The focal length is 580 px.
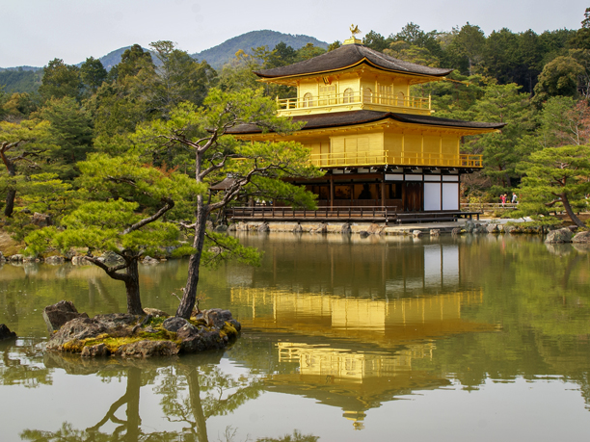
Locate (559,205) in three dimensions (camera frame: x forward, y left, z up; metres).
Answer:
(26.10, -11.89, 0.69)

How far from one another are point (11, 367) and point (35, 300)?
4920 mm

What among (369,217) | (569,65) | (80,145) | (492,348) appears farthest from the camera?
(569,65)

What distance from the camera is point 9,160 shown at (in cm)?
2243

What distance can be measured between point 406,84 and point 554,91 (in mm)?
18962

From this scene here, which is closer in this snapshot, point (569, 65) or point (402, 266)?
point (402, 266)

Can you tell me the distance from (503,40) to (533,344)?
65001 mm

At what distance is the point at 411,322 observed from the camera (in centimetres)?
977

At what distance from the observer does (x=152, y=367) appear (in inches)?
302

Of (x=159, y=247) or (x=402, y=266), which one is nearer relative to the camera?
(x=159, y=247)

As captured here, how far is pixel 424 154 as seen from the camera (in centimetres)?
3119

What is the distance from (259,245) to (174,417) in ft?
55.2

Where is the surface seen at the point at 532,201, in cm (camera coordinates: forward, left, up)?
(2503, -1024, 83)

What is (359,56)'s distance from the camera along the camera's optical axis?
31844 mm

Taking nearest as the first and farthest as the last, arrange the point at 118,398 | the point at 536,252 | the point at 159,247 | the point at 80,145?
the point at 118,398, the point at 159,247, the point at 536,252, the point at 80,145

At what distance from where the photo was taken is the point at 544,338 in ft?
28.2

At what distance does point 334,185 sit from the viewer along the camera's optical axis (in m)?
32.6

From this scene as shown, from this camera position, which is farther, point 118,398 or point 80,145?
point 80,145

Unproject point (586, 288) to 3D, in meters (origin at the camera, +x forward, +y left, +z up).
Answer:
(12.51, -6.28, -1.45)

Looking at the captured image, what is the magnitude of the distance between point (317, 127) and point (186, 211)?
12522 mm

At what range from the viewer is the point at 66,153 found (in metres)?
34.1

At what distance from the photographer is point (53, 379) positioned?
734cm

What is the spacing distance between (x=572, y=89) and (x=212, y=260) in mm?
44619
